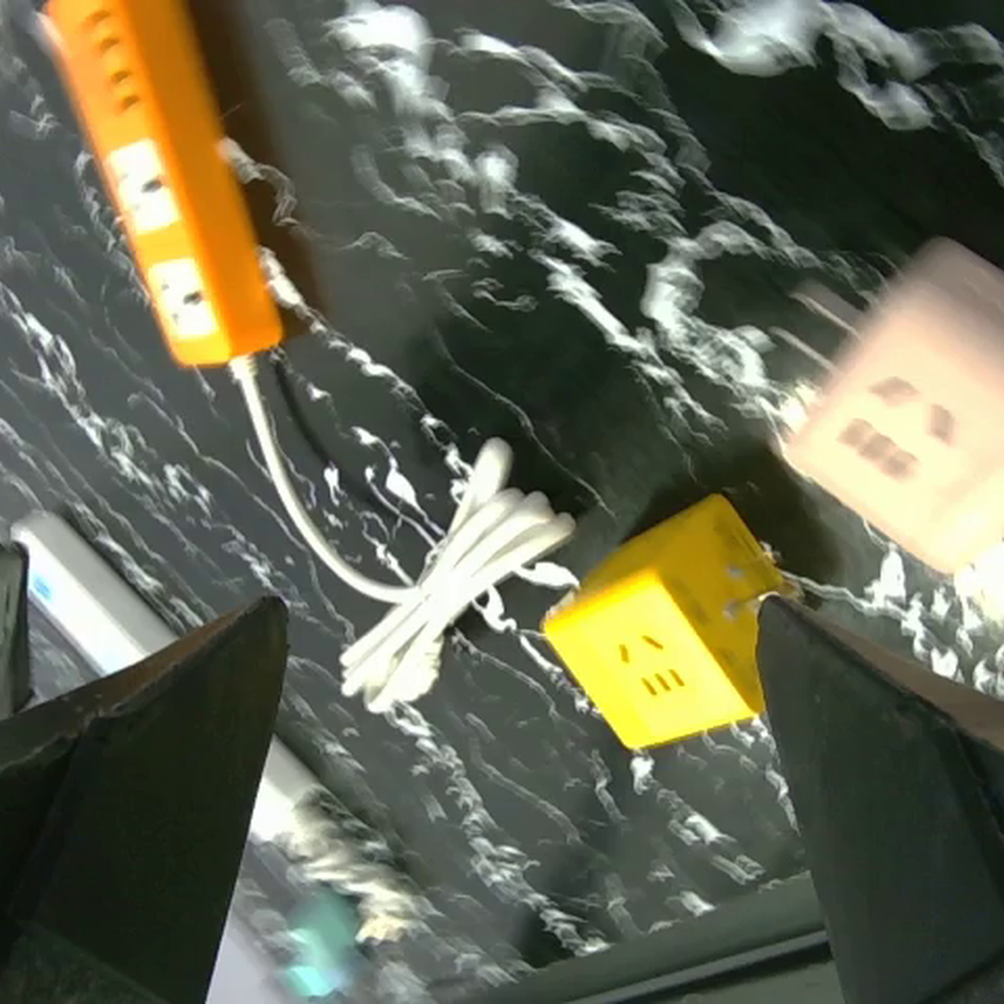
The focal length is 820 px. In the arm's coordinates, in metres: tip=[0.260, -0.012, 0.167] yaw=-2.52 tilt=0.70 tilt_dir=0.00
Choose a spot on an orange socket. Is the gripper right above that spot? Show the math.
Orange socket: at (132, 67)
Where the gripper would land: (798, 380)
Gap right in the image: about -0.272 m
Gap up in the image: about 0.094 m
Image right, in the arm's axes = (cos(yaw), sin(yaw)) = (cos(-2.52), sin(-2.52)) = (-0.813, -0.582)
Image up, in the arm's axes = (-sin(yaw), cos(yaw)) = (0.582, -0.813)
Move = gap right * image right + gap up * image up = -0.272 * (-0.813, -0.582) + 0.094 * (0.582, -0.813) = (0.276, 0.082) m
Target = tip + move = (0.260, -0.012) + (0.276, 0.082) = (0.536, 0.070) m
Distance to move = sqrt(0.276^2 + 0.082^2) = 0.288 m
Lined up (within 0.02 m)? 0.288 >= 0.02, so no
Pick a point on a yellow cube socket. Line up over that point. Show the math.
Yellow cube socket: at (657, 632)
Where the gripper would land: (798, 380)
Gap right in the image: about -0.017 m
Gap up in the image: about -0.072 m
Image right, in the arm's axes = (cos(yaw), sin(yaw)) = (cos(-2.52), sin(-2.52)) = (-0.813, -0.582)
Image up, in the arm's axes = (-sin(yaw), cos(yaw)) = (0.582, -0.813)
Move = gap right * image right + gap up * image up = -0.017 * (-0.813, -0.582) + (-0.072) * (0.582, -0.813) = (-0.028, 0.068) m
Target = tip + move = (0.260, -0.012) + (-0.028, 0.068) = (0.232, 0.056) m
Distance to move = sqrt((-0.028)^2 + 0.068^2) = 0.074 m
Lined up to begin with (within 0.02 m)? 0.074 >= 0.02, so no
